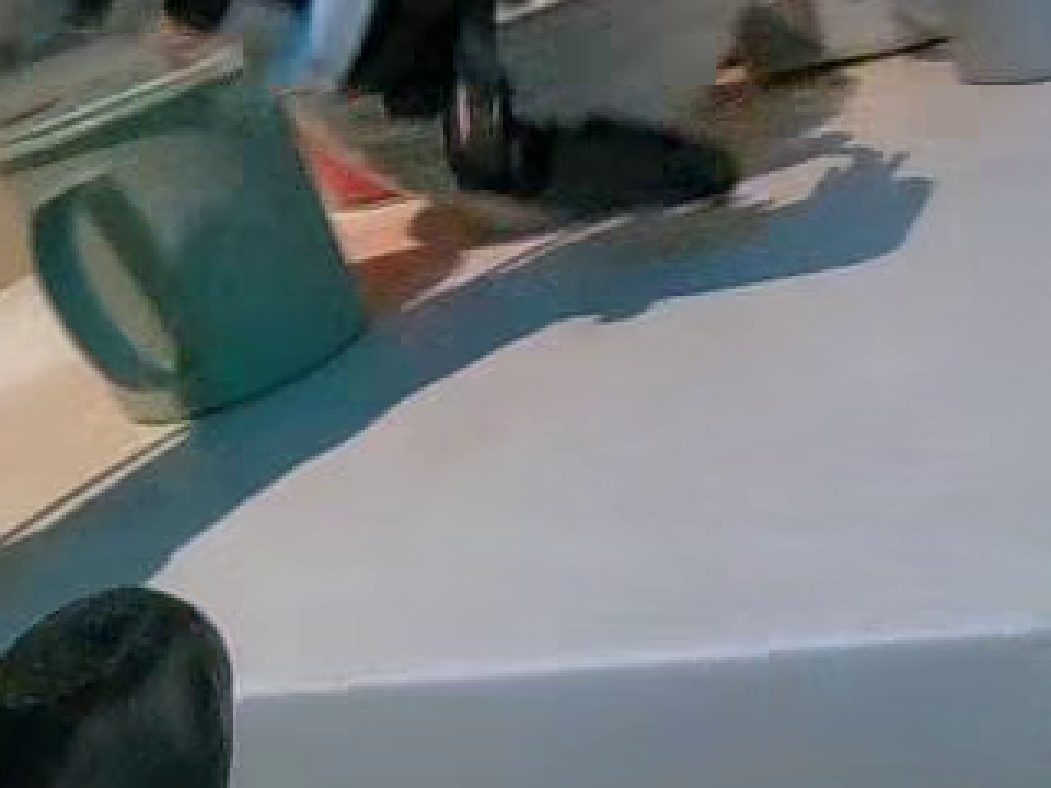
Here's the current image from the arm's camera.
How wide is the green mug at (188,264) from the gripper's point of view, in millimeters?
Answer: 76 millimeters.
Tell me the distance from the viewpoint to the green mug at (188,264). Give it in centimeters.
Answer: 34.9 centimeters.
